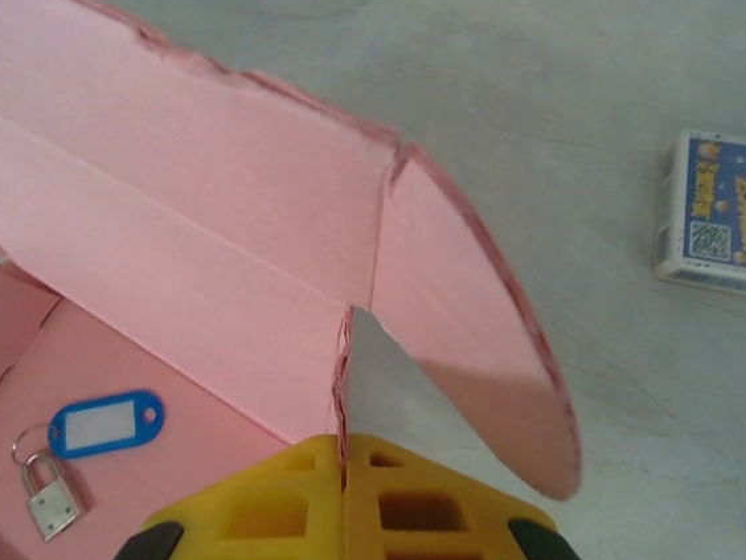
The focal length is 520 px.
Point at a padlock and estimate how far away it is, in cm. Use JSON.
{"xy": [54, 506], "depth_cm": 20.3}
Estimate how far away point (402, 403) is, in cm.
20.7
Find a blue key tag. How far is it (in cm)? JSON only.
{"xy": [117, 421], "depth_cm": 21.3}
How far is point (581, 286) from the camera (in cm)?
21.4
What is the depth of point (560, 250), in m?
0.219
